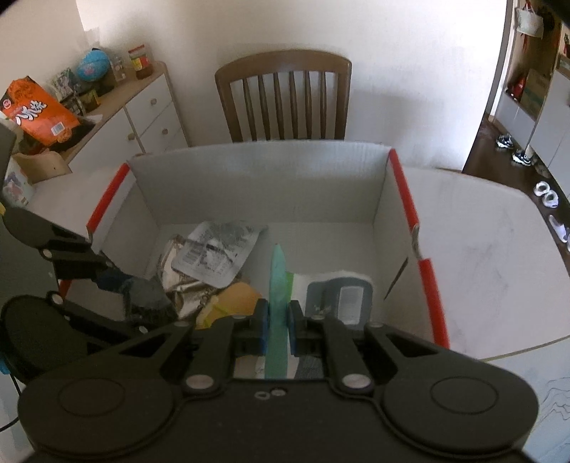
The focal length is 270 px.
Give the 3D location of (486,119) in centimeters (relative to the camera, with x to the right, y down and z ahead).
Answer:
(214.3, -126.4, 188.8)

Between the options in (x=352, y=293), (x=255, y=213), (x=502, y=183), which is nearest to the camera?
(x=352, y=293)

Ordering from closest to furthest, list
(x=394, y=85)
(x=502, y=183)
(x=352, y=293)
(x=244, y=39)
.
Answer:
(x=352, y=293), (x=244, y=39), (x=394, y=85), (x=502, y=183)

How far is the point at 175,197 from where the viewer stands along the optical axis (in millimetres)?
284

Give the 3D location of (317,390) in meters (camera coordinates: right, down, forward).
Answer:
(0.009, 0.034, 0.054)

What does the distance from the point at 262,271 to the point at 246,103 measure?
2.532ft

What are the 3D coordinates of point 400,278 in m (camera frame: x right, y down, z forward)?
(0.097, 0.029, 0.195)

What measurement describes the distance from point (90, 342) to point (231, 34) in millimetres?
974

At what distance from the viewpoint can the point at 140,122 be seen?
2.378ft

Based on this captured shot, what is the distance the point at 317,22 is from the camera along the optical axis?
63.9 centimetres

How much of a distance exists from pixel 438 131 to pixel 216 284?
110.7 cm

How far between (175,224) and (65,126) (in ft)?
1.53

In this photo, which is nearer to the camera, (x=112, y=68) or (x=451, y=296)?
(x=451, y=296)

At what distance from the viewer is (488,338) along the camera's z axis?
20.1cm

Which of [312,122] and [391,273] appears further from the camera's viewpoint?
[312,122]

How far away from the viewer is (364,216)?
0.29 metres

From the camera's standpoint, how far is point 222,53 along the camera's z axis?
760 millimetres

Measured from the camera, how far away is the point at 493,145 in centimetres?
167.5

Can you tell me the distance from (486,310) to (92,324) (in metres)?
0.35

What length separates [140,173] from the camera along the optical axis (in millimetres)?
255

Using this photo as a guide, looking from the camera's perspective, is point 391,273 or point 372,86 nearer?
point 391,273

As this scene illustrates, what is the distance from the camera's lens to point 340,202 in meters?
0.28

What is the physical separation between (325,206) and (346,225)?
1.50 inches
